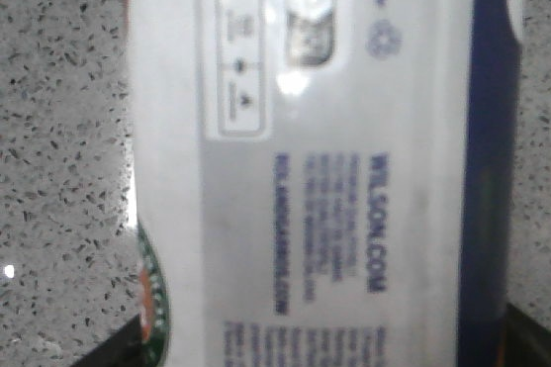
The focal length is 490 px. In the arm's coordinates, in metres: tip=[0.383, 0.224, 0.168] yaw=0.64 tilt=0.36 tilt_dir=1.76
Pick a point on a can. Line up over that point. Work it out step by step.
Can: pixel (323, 119)
Where the gripper would land: (325, 336)
Gap right in the picture ~ -0.008 m
Gap up in the picture ~ 0.045 m
Picture right, in the arm's axes = (cos(yaw), sin(yaw)) = (cos(0.64), sin(0.64)) = (0.802, 0.597)
Picture up, in the arm's axes = (-sin(yaw), cos(yaw)) = (-0.597, 0.802)
Move = gap right * picture right + gap up * picture up = -0.008 * (0.802, 0.597) + 0.045 * (-0.597, 0.802) = (-0.033, 0.031) m
New position = tip + move = (0.383, 0.224) + (-0.033, 0.031) = (0.350, 0.255) m
Length of the move = sqrt((-0.033)**2 + 0.031**2) = 0.045 m
Lined up to begin with (within 0.02 m)? 0.045 >= 0.02, so no
